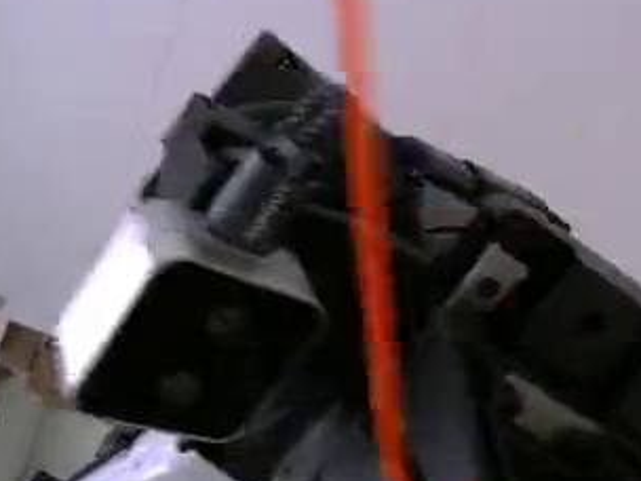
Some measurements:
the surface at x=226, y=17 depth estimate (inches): 33.5
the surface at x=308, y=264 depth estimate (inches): 7.6
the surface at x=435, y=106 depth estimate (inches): 33.8
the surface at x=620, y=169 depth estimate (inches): 33.7
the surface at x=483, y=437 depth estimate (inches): 6.3
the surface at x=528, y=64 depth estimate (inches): 33.0
